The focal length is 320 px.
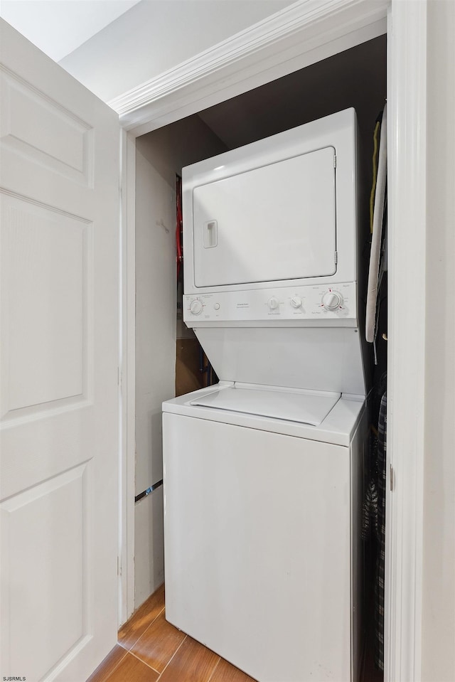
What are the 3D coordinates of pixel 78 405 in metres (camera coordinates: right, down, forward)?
(-0.52, 0.22, 1.13)

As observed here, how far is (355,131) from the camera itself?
3.60 feet

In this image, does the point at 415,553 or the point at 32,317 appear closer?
the point at 415,553

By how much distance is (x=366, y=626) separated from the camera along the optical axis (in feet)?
4.34

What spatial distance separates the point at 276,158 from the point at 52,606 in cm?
171

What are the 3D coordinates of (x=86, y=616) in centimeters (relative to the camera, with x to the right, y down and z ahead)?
(-50, 98, 115)

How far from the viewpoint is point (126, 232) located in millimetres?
1385

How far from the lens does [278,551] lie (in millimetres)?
1083

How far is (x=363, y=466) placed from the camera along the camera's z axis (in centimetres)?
118

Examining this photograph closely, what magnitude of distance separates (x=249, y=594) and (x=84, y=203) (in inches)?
58.8

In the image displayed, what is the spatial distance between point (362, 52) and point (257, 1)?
0.69 meters

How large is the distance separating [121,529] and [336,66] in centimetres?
229

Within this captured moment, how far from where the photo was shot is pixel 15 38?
0.91m

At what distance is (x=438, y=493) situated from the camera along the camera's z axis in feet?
2.56

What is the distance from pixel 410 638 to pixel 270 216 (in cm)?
132

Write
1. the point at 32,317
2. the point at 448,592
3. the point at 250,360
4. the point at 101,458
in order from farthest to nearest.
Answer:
1. the point at 250,360
2. the point at 101,458
3. the point at 32,317
4. the point at 448,592

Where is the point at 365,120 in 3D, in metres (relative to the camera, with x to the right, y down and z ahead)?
(0.80, -1.28, 1.88)

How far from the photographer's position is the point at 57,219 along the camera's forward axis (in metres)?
1.05

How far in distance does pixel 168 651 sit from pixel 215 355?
121cm

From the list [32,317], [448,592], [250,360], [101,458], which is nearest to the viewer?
[448,592]

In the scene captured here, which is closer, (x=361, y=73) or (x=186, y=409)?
(x=186, y=409)

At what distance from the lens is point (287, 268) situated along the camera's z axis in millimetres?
1231

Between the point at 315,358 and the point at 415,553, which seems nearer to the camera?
the point at 415,553
